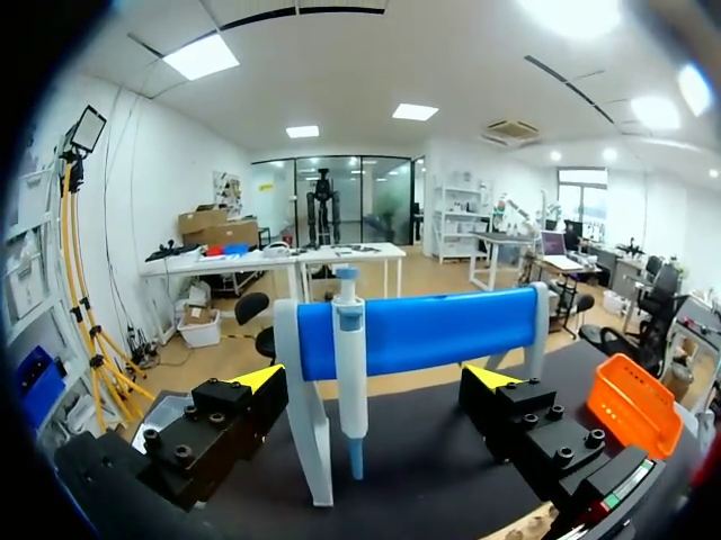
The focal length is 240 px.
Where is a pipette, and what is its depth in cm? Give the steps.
Position in the image: (350, 381)
Edges: (336, 373), (367, 372)
Size in the image = √((367 − 336)² + (373 − 372)²) = 31 px
Physical size ≈ 2.4 cm
Distance from the camera = focal length × physical size ÷ size in the image = 240 × 2.4 ÷ 31 = 18.6 cm
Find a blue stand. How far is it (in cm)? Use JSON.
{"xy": [418, 326], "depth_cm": 21.1}
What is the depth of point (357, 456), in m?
0.190
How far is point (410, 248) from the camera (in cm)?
557.9
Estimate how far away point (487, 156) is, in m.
4.117
